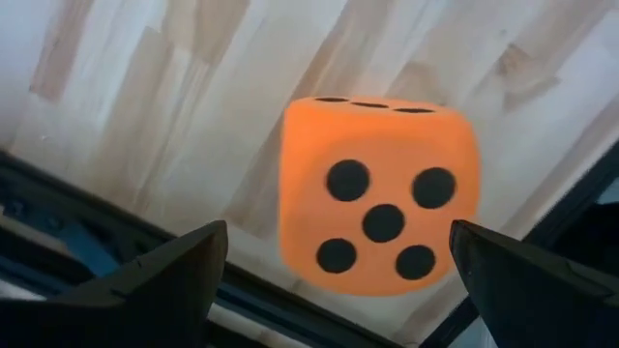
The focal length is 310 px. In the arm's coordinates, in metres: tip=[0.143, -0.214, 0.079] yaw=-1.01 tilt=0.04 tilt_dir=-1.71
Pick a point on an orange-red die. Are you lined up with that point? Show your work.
Orange-red die: pixel (379, 162)
Where the gripper would land: (338, 216)
Gap right in the image ≈ 0.014 m
Gap up in the image ≈ 0.021 m
Image right, in the arm's axes = (cos(yaw), sin(yaw)) = (cos(-1.01), sin(-1.01)) = (0.532, -0.847)
Image up, in the arm's axes = (-sin(yaw), cos(yaw)) = (0.847, 0.532)
Move = gap right · image right + gap up · image up = 0.014 · (0.532, -0.847) + 0.021 · (0.847, 0.532) = (0.025, -0.001) m
Goal = tip + move = (0.143, -0.214) + (0.025, -0.001) = (0.168, -0.215) m
Distance to move = √(0.025² + (-0.001)²) = 0.025 m
Lined up (within 0.02 m)? 0.025 ≥ 0.02, so no
